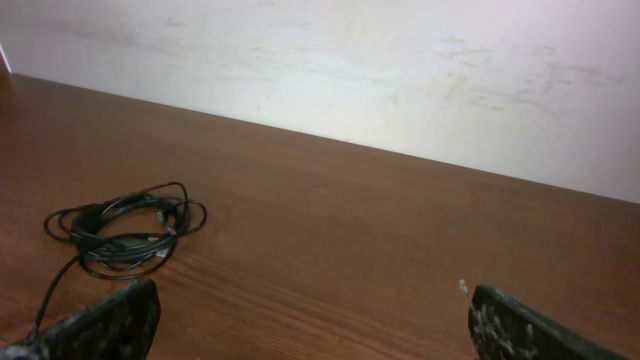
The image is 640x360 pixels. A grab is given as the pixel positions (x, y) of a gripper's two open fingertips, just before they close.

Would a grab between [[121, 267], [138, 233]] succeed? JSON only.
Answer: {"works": true}

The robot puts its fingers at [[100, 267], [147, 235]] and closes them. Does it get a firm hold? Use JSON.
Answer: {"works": false, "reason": "slips"}

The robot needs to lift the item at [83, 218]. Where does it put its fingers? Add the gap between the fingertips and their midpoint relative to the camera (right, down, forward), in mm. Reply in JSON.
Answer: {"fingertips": [[115, 274], [133, 230]], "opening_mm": 67, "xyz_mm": [-198, 74, 332]}

